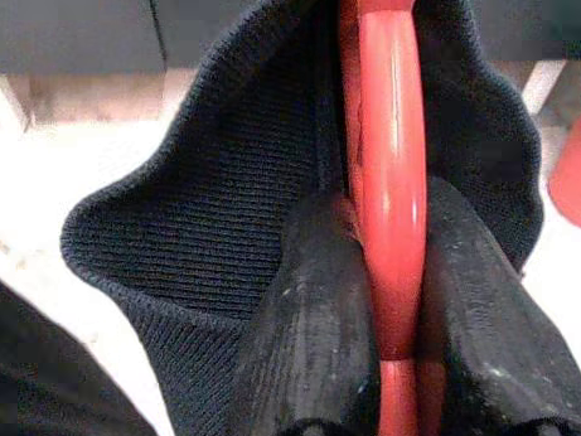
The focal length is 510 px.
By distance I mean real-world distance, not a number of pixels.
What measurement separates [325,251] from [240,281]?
36mm

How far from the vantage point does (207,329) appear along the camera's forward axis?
0.091 meters

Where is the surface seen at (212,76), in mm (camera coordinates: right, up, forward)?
(-13, 23, 84)

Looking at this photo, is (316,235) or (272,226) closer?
(316,235)

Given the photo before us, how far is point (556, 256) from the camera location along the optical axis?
896 millimetres

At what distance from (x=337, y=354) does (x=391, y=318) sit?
15mm

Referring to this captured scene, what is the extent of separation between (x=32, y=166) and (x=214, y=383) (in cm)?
105.8

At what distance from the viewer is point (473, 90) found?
8.9 cm

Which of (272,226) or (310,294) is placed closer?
(310,294)

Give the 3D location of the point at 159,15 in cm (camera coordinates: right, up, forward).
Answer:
(-19.8, 30.5, 78.0)

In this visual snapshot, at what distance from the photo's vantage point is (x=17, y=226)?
0.933 meters

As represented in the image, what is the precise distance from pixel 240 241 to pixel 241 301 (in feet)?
0.039

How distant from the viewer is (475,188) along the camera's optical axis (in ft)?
0.347

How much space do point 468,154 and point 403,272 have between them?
47mm

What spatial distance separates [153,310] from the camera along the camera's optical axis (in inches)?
3.59

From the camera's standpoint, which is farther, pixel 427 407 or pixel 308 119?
pixel 308 119

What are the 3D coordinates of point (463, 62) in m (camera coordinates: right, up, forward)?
(0.029, 0.026, 0.085)

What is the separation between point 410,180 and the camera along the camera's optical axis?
6.6 cm

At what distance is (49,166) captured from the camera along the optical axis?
1016mm

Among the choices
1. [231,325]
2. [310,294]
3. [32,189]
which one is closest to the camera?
[310,294]

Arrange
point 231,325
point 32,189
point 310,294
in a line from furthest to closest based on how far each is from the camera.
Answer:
1. point 32,189
2. point 231,325
3. point 310,294

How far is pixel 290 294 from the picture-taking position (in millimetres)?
62
